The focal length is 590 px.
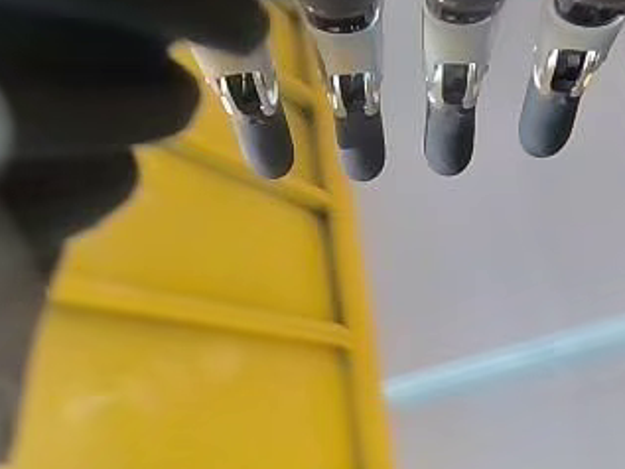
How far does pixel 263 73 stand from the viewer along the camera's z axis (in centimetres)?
16.3

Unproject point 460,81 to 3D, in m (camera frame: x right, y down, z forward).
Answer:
(0.036, -0.037, 0.144)

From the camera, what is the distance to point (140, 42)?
0.060 m

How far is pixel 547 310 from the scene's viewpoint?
2.785 feet

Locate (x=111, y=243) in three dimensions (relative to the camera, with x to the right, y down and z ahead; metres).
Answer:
(-0.095, 0.005, 0.311)

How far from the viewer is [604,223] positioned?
0.810 m

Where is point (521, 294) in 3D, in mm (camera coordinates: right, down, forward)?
(321, 92, 885)

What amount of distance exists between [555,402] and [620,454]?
11.1 centimetres

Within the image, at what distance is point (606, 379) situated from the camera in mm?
767

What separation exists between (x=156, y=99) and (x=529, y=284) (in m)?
0.888

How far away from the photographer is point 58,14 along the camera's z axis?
5.3 centimetres

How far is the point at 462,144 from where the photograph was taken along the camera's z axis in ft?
0.570

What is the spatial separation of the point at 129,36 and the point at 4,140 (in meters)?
0.014

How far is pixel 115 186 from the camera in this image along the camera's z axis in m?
0.068

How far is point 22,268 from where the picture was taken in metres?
0.068

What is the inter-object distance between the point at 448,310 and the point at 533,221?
0.205m
